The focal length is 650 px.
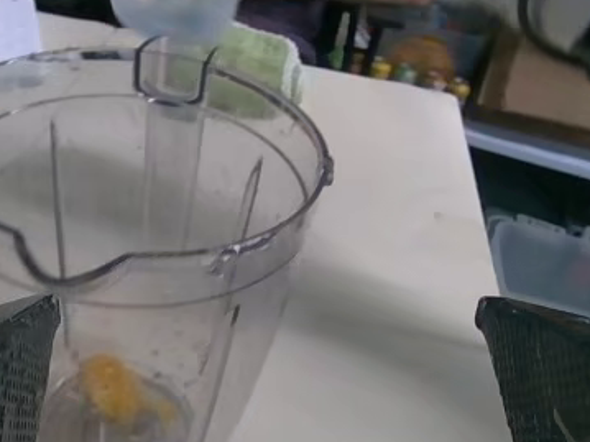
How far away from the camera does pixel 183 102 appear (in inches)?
10.38

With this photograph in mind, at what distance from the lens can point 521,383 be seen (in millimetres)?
91

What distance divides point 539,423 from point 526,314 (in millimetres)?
14

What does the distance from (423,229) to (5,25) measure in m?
0.46

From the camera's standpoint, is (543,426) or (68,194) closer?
(543,426)

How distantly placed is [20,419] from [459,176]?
56.8 cm

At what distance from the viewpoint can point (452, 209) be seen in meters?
0.56

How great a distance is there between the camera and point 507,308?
95 millimetres

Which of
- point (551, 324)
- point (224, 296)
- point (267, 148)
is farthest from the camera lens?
point (267, 148)

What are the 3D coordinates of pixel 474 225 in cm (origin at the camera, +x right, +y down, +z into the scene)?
(14.2, 0.5, 54.5)

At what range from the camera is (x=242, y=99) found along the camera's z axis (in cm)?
25.6

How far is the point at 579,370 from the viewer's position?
0.08 metres

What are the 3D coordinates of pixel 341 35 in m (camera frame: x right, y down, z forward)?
(0.073, -0.312, 1.131)

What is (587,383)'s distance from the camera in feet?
0.25

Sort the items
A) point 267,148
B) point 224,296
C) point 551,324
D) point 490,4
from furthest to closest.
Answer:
point 490,4 > point 267,148 > point 224,296 > point 551,324

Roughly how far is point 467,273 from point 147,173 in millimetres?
289

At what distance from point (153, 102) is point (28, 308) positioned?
0.19 m

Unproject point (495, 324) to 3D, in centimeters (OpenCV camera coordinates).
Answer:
(2.9, 1.5, 9.8)

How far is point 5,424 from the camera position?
69mm

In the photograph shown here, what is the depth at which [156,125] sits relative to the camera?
267 millimetres

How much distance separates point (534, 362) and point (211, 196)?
199 millimetres

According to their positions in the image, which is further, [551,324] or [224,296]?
[224,296]

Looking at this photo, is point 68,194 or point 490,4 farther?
point 490,4
